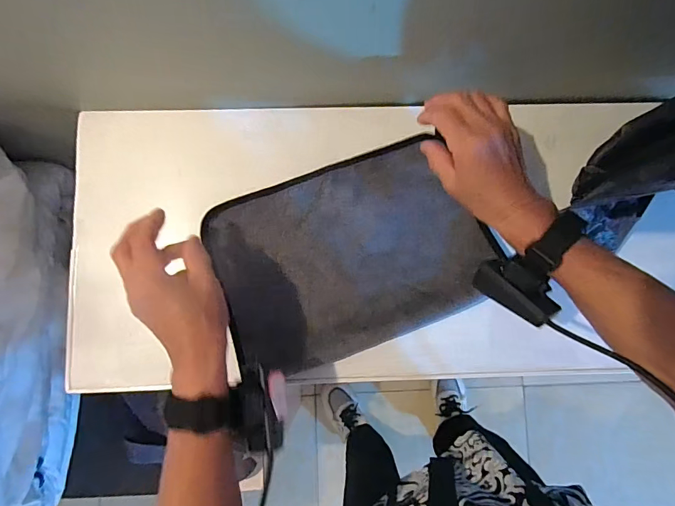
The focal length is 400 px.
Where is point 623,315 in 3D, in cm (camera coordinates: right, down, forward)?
(20.5, 4.5, 28.0)

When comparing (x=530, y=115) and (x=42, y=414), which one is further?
(x=42, y=414)

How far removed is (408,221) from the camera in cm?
43.4

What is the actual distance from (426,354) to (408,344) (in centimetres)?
2.2

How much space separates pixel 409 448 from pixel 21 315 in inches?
35.65

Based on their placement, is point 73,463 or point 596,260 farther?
point 73,463

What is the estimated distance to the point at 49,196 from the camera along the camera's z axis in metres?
0.597

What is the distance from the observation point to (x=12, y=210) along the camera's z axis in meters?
0.455

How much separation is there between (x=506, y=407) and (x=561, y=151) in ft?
2.841

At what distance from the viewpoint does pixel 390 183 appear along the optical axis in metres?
0.434

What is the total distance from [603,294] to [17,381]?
2.023ft

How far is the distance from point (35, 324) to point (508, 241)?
0.543 m

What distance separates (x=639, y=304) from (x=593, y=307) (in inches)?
1.22

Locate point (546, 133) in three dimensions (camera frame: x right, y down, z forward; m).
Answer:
(0.235, -0.134, 0.443)

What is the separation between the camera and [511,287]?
0.333 metres

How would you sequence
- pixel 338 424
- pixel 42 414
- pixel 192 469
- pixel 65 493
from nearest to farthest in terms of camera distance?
pixel 192 469 → pixel 42 414 → pixel 65 493 → pixel 338 424

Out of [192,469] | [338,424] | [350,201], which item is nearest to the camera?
[192,469]

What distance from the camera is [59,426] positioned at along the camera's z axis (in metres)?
0.604

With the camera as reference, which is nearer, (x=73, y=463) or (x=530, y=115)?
(x=530, y=115)

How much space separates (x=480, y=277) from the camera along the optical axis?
1.153 ft

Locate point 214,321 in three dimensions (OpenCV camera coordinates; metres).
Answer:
(-0.095, 0.053, 0.319)

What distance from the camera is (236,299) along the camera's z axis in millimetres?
427

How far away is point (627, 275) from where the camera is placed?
0.936 ft
